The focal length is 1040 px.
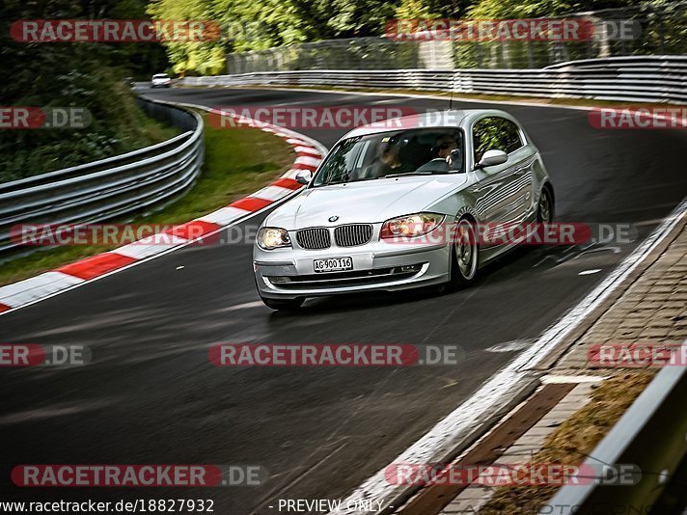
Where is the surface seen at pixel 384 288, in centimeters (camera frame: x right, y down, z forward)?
(33, 26, 850)

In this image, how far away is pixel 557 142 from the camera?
1947 cm

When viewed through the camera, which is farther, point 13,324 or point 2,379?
point 13,324

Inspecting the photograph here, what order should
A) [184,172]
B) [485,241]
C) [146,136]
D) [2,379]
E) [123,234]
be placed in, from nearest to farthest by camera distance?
[2,379], [485,241], [123,234], [184,172], [146,136]

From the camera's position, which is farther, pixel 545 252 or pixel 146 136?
pixel 146 136

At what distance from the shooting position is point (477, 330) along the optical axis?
738cm

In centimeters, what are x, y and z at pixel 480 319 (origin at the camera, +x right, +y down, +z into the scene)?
(101, 46, 770)

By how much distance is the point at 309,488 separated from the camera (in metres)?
4.75

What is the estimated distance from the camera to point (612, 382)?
18.2 ft

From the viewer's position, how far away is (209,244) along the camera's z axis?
13636 mm

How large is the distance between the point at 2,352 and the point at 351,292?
306 centimetres

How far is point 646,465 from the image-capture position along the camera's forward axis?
8.84 feet

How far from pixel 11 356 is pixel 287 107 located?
28.1 m

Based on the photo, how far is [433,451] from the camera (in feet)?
16.4

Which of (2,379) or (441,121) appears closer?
(2,379)

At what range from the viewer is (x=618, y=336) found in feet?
21.2

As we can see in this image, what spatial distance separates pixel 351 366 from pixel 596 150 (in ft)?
38.9

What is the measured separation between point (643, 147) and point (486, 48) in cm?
2184

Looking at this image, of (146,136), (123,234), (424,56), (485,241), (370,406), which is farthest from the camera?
(424,56)

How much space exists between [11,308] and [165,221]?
548 cm

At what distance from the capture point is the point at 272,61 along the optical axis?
63734 millimetres

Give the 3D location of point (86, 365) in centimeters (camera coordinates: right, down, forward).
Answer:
(-196, 82, 791)

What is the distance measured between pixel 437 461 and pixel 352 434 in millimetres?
697
